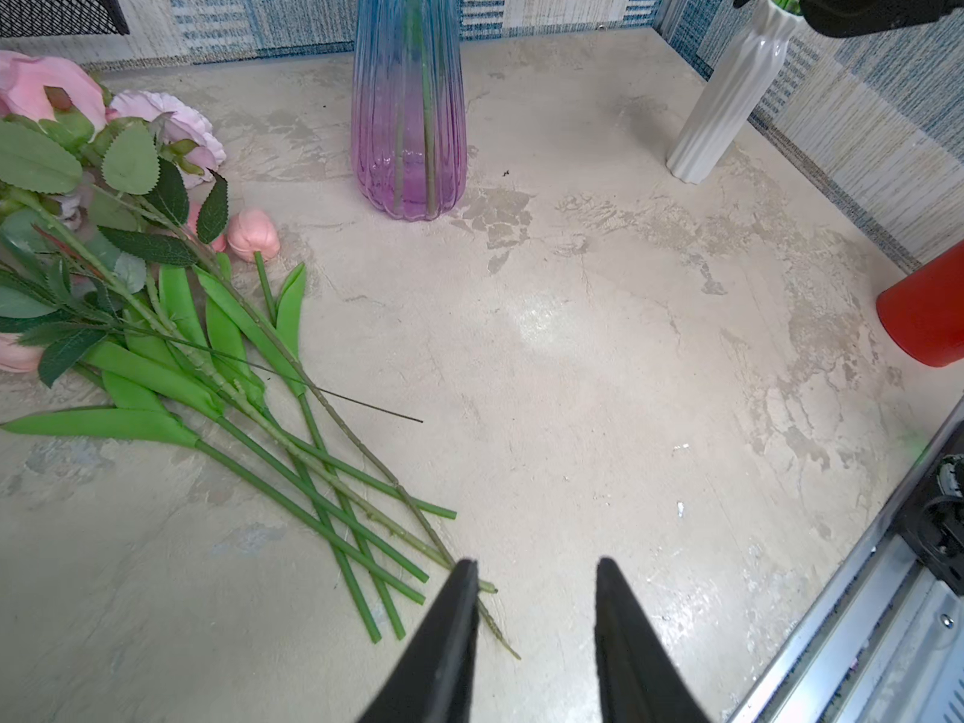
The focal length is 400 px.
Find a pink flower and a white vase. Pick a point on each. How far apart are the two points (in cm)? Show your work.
Pink flower: at (252, 232), depth ≈ 31.7 cm
White vase: at (749, 66), depth ≈ 41.7 cm
Gap across the image ≈ 48.0 cm
Depth gap = 41.7 - 31.7 = 10.0 cm
Straight-line distance = sqrt(gap across the image^2 + depth gap^2) = sqrt(48.0^2 + 10.0^2) = 49.0 cm
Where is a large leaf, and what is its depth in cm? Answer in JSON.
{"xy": [131, 156], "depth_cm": 27.4}
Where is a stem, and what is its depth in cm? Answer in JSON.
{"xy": [215, 453], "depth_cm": 26.0}
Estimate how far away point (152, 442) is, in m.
0.262
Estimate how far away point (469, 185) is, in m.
0.438
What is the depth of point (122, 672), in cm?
21.1
